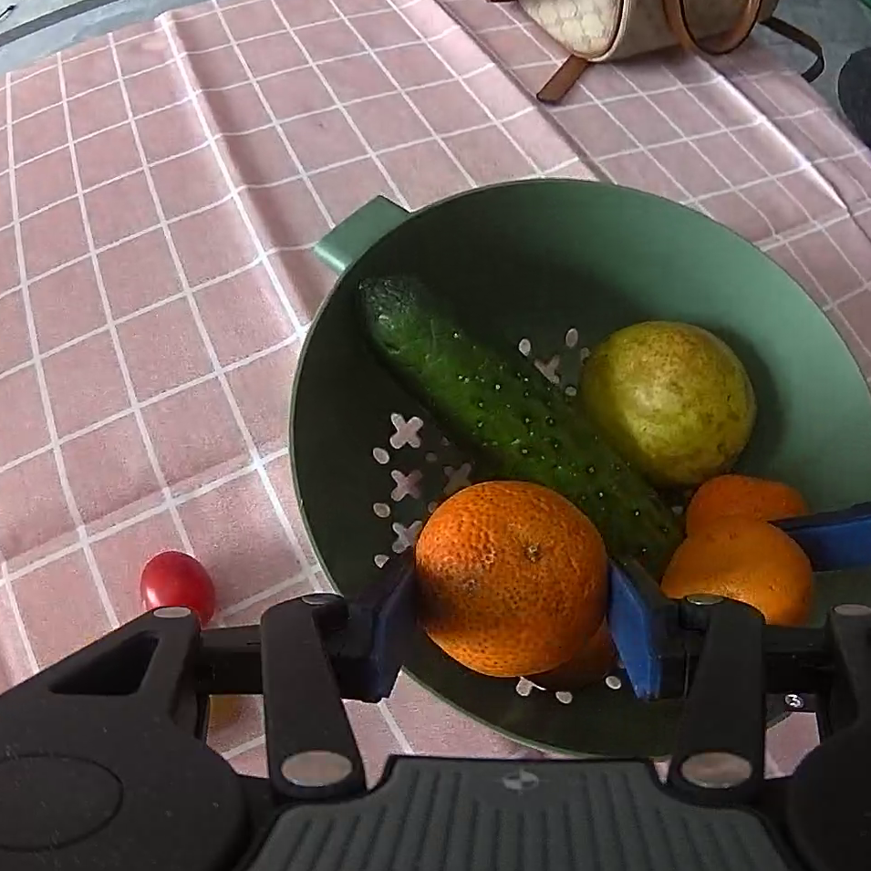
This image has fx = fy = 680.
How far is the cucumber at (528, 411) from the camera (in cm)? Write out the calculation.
Real span ≈ 3.3 cm
Edges: (482, 459), (554, 386)
Apparent span = √((554 − 482)² + (459 − 386)²) = 103 px
Depth = focal length × real span / apparent span = 680 × 3.3 / 103 = 21.8 cm
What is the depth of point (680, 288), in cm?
26.8
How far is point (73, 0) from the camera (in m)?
0.971
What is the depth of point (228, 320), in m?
0.277
